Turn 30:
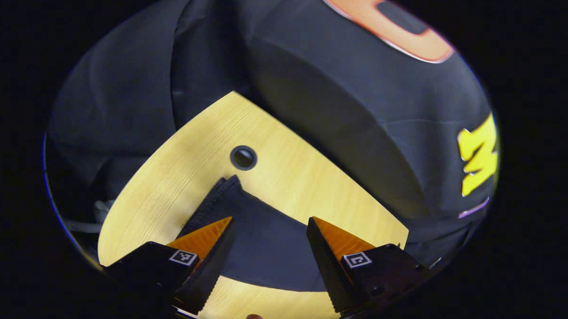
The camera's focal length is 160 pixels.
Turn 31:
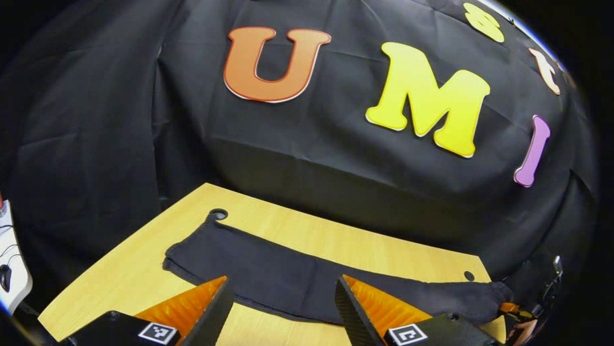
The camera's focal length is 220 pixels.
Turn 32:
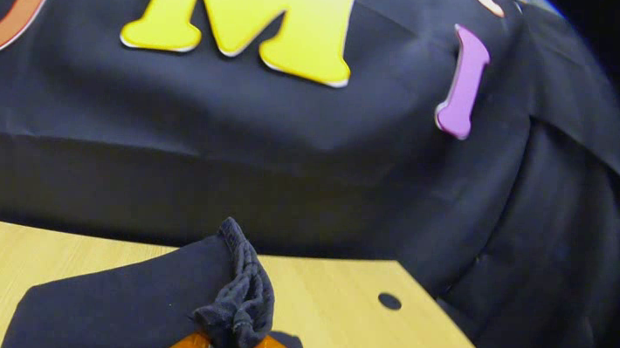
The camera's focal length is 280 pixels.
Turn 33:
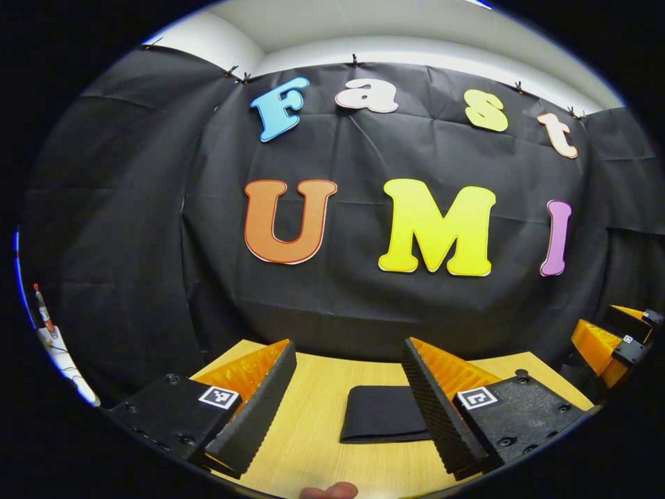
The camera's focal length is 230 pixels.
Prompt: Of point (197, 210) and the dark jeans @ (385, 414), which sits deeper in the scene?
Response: point (197, 210)

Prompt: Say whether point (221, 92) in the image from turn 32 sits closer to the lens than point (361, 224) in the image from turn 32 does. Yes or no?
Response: yes

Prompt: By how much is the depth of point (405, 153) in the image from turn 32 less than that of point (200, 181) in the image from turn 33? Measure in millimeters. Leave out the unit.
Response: 158

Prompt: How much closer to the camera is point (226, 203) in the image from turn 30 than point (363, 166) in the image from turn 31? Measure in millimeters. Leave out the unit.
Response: 344

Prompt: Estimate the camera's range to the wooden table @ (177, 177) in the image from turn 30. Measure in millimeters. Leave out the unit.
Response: 203

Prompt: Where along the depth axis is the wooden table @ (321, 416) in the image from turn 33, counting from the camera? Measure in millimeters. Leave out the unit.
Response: 348

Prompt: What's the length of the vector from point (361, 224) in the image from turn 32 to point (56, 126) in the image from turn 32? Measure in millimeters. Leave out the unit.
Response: 577

